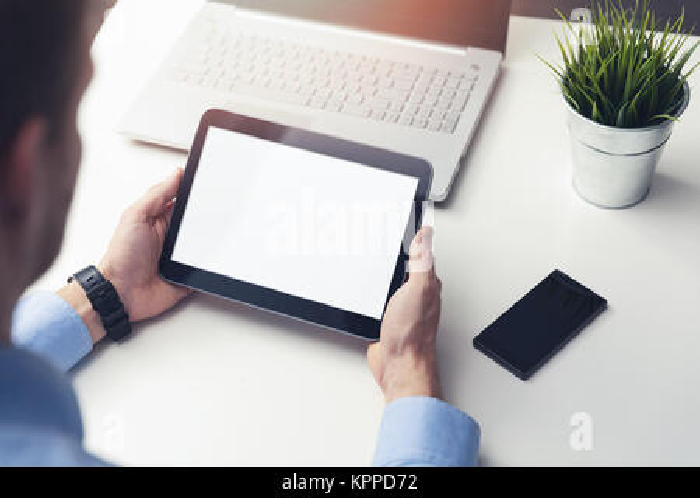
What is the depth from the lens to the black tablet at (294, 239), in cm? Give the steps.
Opposite edges: (177, 191), (408, 256)
Actual size across the view ≈ 24.9 cm
Apparent size = √((408 − 177)² + (256 − 191)²) = 240 px
Focal length ≈ 790 px
Depth = focal length × actual size / apparent size = 790 × 24.9 / 240 = 82.0 cm
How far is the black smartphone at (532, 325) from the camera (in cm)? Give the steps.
Opposite edges: (496, 363), (582, 285)
Actual size across the view ≈ 12.0 cm
Apparent size = √((582 − 496)² + (363 − 285)²) = 116 px
Depth = focal length × actual size / apparent size = 790 × 12.0 / 116 = 81.7 cm
